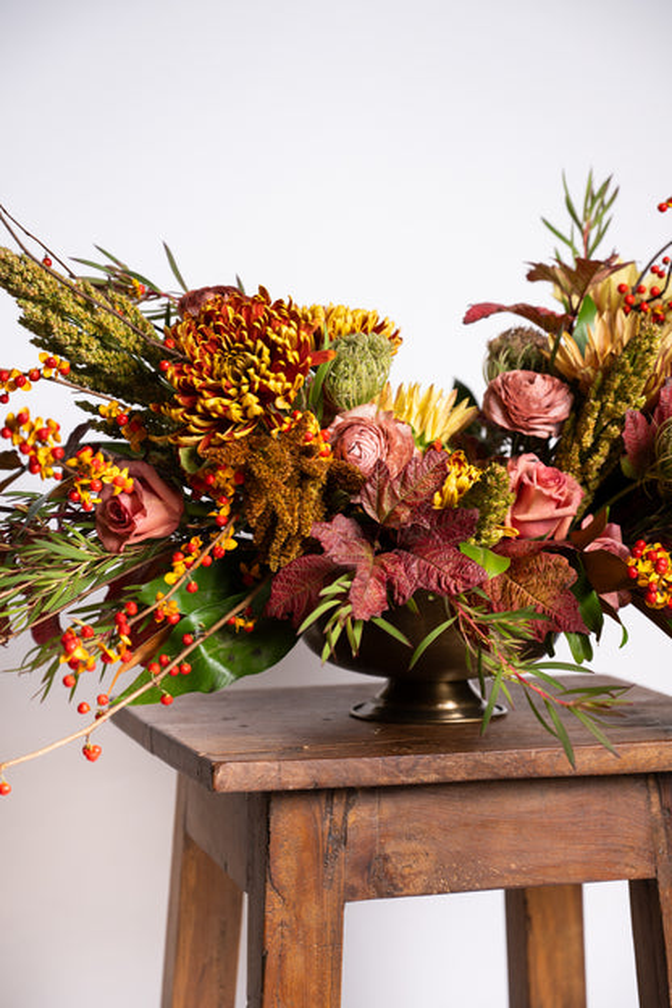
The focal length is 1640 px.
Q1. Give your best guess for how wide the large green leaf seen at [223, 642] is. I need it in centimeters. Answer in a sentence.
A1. The real-world width of the large green leaf seen at [223, 642] is close to 9.9 cm.

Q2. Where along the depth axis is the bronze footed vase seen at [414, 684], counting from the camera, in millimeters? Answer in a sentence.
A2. The camera is separated from the bronze footed vase seen at [414, 684] by 1372 mm.

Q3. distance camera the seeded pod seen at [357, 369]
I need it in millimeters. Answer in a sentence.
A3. The distance from the camera to the seeded pod seen at [357, 369] is 1260 mm.

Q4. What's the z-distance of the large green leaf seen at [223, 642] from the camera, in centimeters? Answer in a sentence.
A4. The large green leaf seen at [223, 642] is at a depth of 124.9 cm.

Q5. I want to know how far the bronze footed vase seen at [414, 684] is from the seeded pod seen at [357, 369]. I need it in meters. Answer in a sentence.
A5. The real-world distance between the bronze footed vase seen at [414, 684] and the seeded pod seen at [357, 369] is approximately 0.283 m.

